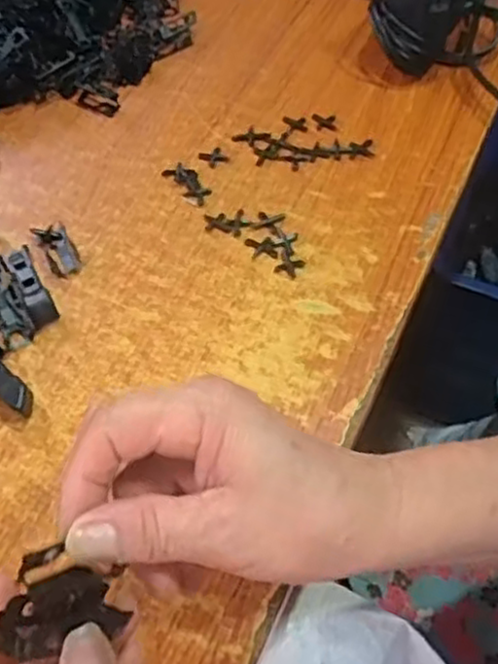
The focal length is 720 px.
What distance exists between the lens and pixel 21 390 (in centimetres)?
40.1

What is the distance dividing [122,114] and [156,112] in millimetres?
27

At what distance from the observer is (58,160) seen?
1.732 feet

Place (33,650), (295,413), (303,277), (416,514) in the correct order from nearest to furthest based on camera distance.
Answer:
(33,650)
(416,514)
(295,413)
(303,277)

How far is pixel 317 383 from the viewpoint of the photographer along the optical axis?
1.381 ft

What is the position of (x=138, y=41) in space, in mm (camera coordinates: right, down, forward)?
(-94, -249, 587)

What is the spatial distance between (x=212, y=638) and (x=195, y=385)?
136 mm

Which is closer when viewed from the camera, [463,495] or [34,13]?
[463,495]

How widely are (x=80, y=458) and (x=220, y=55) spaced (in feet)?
1.41

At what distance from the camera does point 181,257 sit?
47.3 centimetres

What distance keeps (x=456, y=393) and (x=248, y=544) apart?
79.2 cm

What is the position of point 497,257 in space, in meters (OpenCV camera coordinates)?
(0.332, -0.103, 0.996)

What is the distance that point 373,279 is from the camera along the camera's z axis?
462mm

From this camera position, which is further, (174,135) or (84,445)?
(174,135)

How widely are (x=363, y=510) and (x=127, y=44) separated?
1.513 ft

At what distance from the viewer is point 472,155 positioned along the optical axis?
525 mm

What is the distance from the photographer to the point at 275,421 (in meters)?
0.28

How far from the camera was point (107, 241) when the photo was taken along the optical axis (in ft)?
1.57

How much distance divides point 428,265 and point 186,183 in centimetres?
17.4

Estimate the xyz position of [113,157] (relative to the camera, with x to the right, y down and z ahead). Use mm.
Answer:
(-103, -132, 529)

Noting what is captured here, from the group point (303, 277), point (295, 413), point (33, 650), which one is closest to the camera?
point (33, 650)

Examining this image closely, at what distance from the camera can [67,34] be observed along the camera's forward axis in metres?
0.56

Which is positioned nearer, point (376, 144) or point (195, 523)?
point (195, 523)
